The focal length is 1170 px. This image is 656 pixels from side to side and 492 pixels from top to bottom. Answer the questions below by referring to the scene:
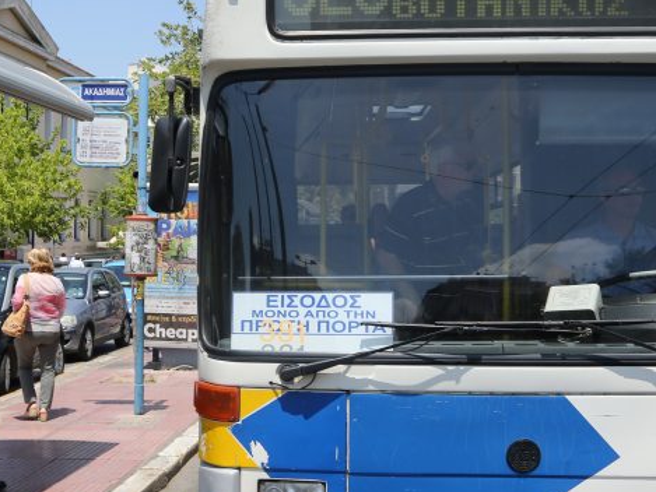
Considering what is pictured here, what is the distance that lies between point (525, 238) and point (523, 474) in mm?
998

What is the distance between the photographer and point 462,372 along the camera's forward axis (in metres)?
4.96

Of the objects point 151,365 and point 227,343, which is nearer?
point 227,343

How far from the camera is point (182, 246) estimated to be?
15930mm

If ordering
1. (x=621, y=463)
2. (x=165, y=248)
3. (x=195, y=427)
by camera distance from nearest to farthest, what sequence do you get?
(x=621, y=463) → (x=195, y=427) → (x=165, y=248)

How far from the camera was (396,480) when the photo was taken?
4990 mm

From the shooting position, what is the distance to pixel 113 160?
13523 mm

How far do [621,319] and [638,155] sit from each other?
0.72 metres

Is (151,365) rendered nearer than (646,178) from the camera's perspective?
No

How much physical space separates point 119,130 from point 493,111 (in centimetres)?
906

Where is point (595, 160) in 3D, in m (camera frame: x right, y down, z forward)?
(1.14, -0.37, 5.16)

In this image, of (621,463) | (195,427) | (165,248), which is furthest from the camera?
(165,248)

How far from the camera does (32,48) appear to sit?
47403 mm

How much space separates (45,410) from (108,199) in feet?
134

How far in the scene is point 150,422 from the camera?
12007mm

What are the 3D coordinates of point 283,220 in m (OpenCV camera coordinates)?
(-0.20, -0.11, 5.15)

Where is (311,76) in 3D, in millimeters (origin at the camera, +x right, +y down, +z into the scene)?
(-78, -754, 5222)

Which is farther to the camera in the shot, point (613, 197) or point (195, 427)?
point (195, 427)

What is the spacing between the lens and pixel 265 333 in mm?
5081

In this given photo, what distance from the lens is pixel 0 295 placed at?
16531 millimetres

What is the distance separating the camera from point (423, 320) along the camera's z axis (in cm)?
500

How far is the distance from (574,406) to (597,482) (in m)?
0.34

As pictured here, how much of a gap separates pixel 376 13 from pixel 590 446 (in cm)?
208
